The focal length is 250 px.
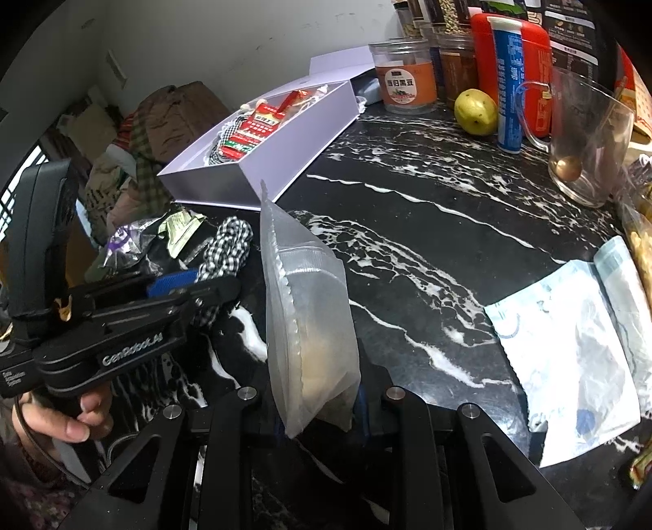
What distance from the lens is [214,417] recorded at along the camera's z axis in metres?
0.064

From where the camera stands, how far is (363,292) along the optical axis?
14.9 centimetres

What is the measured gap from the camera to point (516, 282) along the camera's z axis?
117 mm

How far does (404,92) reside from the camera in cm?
24.9

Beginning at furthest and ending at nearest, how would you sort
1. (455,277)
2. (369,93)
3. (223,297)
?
(369,93) > (223,297) > (455,277)

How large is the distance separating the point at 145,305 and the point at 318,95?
0.319 metres

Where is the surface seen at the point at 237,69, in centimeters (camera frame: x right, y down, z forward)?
(-29.1, -72.3, 60.8)

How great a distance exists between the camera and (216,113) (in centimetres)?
73.8

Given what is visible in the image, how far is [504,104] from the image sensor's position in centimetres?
14.4

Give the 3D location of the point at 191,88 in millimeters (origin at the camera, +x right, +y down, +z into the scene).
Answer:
(-492, -717, 648)

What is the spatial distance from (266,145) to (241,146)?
0.391 feet

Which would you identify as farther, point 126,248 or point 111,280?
point 126,248

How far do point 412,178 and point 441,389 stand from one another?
0.169 meters

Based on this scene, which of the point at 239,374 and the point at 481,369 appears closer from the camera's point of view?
the point at 481,369

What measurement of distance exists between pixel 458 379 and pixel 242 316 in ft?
0.458

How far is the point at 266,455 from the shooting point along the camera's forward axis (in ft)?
0.355

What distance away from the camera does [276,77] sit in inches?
22.83

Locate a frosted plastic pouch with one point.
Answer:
(310,310)
